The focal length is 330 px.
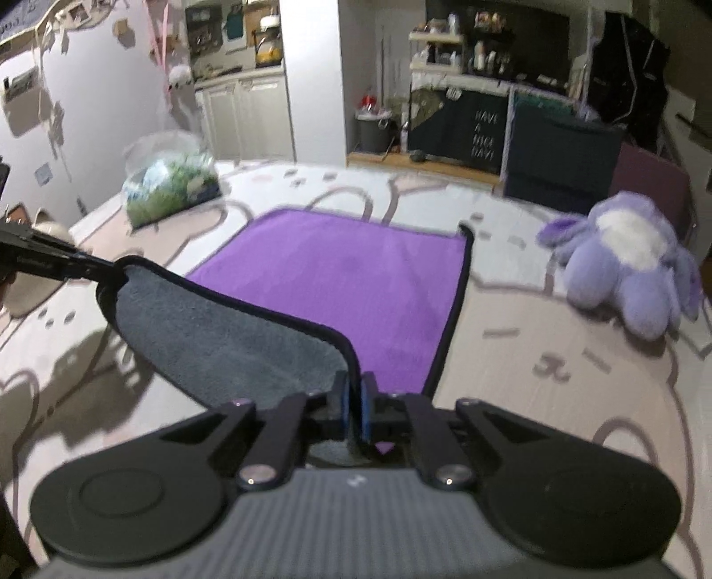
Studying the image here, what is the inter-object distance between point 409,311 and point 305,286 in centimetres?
10.6

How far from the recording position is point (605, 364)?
0.791 ft

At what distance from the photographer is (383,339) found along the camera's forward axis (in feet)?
0.910

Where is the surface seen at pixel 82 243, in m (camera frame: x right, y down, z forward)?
(-0.526, -0.113, 0.465)

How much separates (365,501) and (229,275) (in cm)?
33.6

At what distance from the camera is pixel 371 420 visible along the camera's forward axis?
9.1 cm

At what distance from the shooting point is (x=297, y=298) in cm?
31.7

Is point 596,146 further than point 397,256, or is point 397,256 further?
point 596,146

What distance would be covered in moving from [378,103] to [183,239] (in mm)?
2119

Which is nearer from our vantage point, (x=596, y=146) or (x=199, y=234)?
(x=199, y=234)

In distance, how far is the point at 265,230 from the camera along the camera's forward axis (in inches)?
16.39

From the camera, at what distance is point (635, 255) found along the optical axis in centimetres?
25.4

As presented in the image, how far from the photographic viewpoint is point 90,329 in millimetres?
300

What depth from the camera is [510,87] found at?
4.654 ft

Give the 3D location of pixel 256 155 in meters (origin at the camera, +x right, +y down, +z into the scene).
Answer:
(-0.822, -1.210, 2.456)

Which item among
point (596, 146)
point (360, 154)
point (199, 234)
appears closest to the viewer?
point (199, 234)

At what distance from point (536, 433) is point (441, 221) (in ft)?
1.273

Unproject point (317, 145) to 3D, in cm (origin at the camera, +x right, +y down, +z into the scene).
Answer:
(-28.2, -111.2, 216.0)

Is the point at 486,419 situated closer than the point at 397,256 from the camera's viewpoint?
Yes

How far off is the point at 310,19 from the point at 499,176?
1570mm

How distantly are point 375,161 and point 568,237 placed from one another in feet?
6.234

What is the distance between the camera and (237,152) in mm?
2504

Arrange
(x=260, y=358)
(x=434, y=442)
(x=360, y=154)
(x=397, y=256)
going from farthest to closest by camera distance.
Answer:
(x=360, y=154) → (x=397, y=256) → (x=260, y=358) → (x=434, y=442)
